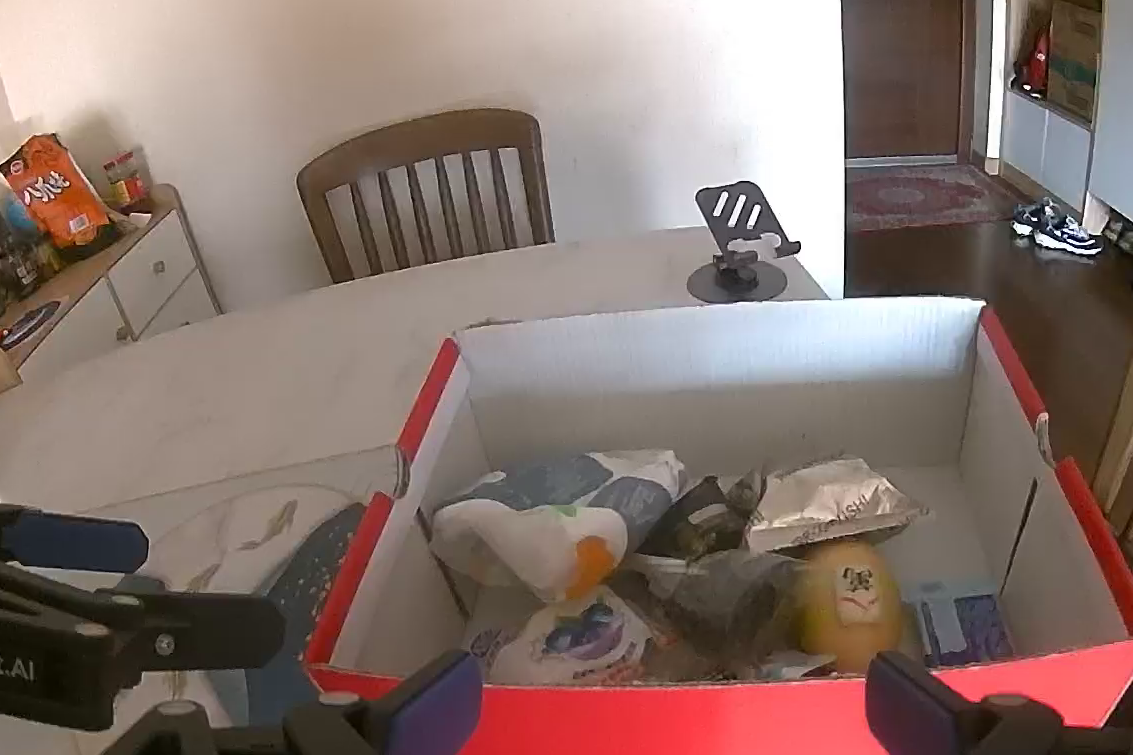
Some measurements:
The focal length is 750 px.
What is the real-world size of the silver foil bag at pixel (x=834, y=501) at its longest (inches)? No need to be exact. 3 inches.
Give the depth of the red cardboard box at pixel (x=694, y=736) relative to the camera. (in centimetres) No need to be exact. 23 centimetres.
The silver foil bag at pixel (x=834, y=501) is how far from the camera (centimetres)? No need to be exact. 33 centimetres.
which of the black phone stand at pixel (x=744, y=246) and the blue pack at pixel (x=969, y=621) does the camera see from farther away The black phone stand.
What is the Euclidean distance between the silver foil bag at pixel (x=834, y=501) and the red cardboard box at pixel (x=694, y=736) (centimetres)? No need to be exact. 14 centimetres.
